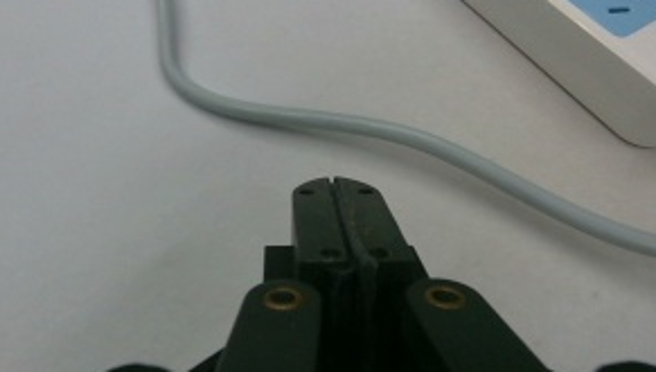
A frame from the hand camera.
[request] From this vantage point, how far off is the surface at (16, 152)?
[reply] 0.189 metres
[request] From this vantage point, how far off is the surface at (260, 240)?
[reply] 0.172 metres
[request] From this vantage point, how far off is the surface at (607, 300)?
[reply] 0.162 metres
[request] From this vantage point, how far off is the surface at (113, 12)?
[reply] 0.226 metres
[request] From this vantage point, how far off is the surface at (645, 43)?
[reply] 0.175 metres
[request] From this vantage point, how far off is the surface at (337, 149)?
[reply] 0.190 metres
